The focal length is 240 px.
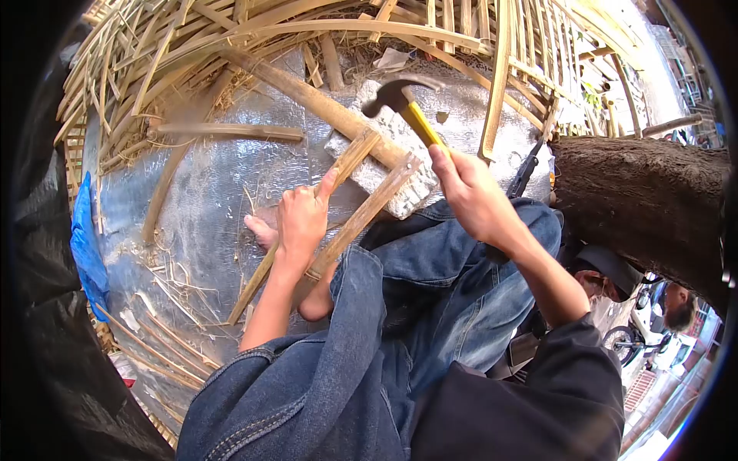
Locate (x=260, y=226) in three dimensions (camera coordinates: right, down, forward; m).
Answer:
(-0.216, 0.000, 0.398)

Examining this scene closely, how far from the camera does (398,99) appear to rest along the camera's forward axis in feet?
0.72

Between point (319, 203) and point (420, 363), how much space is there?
0.965 feet

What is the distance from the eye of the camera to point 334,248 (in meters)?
0.36

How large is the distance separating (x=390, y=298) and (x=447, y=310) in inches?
4.57

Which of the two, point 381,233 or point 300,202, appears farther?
point 381,233

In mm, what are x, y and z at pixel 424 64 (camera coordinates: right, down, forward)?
(106, -373, 442)

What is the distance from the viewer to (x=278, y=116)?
0.41 meters

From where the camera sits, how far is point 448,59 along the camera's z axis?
34.5cm

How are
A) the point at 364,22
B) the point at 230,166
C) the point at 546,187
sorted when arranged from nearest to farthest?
the point at 364,22, the point at 230,166, the point at 546,187

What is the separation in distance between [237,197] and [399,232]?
0.33m

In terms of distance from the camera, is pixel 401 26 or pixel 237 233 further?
pixel 237 233

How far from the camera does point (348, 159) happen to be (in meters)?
0.35

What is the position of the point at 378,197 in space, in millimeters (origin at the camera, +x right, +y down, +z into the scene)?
(1, -43, 354)

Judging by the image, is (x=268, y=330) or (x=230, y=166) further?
(x=230, y=166)

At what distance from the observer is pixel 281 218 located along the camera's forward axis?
32.8 centimetres

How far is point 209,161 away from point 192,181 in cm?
6.6

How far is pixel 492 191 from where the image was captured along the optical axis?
8.56 inches

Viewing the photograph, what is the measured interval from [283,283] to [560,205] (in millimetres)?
630

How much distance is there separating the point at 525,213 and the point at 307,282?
38.7cm

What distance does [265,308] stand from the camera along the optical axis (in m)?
0.30

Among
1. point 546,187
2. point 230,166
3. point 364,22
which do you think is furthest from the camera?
point 546,187

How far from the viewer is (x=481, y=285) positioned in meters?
0.38
